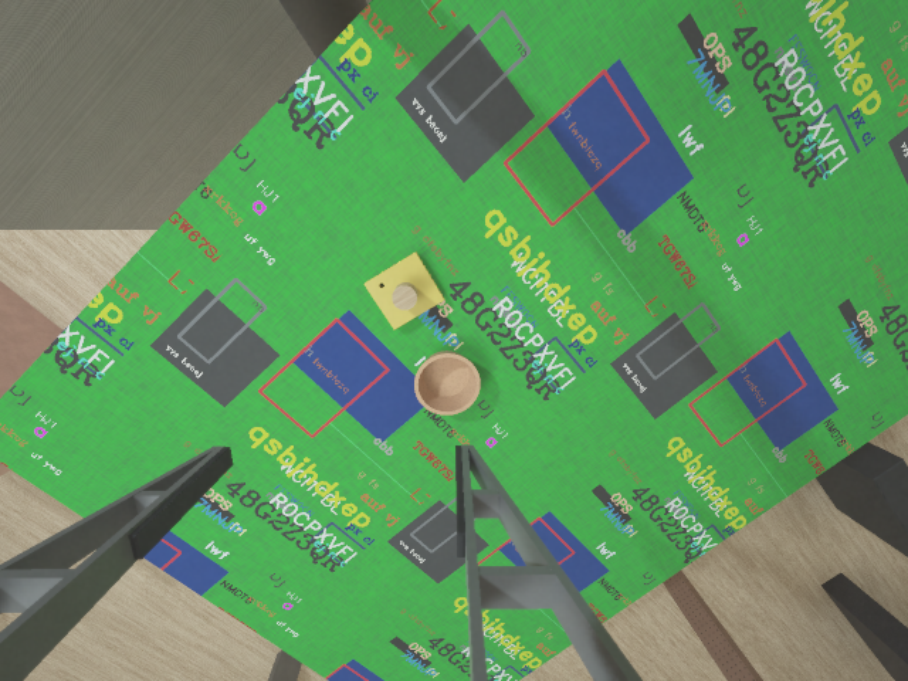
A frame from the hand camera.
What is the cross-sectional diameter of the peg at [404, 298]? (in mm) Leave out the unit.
24
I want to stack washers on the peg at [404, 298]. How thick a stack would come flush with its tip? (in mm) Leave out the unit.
25
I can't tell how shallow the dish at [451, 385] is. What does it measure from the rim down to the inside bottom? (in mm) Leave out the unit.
27
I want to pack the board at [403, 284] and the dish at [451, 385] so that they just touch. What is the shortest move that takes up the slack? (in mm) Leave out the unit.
44
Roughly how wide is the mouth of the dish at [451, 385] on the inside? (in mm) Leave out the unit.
62
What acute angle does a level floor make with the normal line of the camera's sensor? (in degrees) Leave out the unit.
74
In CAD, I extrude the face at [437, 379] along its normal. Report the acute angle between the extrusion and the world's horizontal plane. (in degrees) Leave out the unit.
90
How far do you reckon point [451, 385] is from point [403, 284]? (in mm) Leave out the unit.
132
